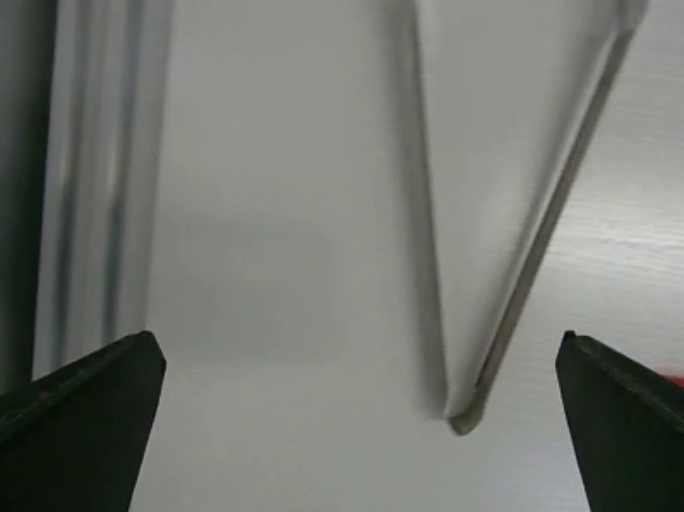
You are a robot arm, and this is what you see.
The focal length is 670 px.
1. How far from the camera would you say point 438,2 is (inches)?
That's 13in.
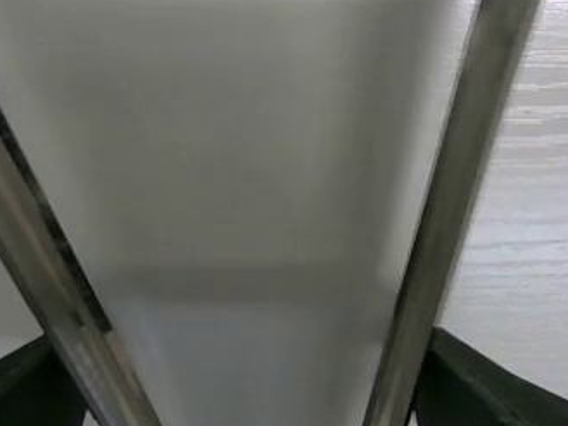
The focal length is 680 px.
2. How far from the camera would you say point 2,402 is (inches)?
That's 4in.
